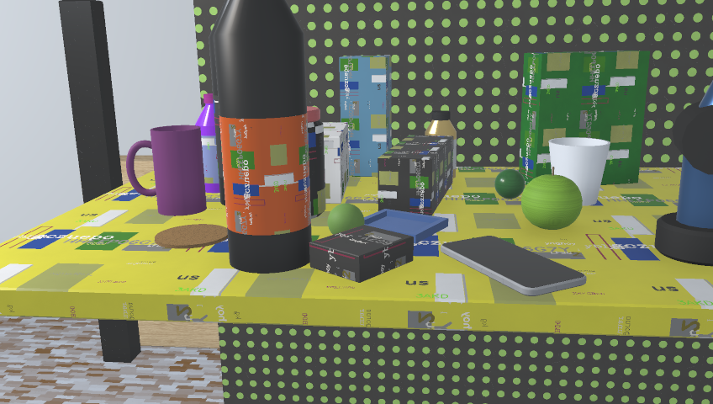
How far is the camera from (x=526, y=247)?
2.340 feet

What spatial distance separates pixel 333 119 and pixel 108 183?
1.128 m

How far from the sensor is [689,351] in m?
1.472

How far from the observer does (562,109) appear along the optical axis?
0.957 metres

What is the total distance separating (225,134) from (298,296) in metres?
0.174

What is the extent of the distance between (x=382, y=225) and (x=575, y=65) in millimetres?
399

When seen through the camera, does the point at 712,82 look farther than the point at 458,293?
Yes

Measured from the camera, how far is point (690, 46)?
4.313 feet

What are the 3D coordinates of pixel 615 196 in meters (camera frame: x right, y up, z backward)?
(0.374, 0.008, -0.929)

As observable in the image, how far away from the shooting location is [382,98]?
41.58 inches

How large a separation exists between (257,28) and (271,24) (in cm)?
1.4

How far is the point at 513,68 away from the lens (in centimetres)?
136.4

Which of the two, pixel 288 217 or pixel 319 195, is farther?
pixel 319 195

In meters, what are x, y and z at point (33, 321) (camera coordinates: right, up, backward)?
(-1.383, -0.512, -2.757)

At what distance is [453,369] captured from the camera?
5.080 feet

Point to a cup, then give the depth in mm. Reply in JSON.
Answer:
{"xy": [580, 163], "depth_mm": 858}

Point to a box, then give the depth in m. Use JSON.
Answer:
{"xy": [584, 108], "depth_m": 0.963}

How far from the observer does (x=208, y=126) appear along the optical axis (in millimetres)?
972

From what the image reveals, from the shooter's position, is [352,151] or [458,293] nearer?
[458,293]
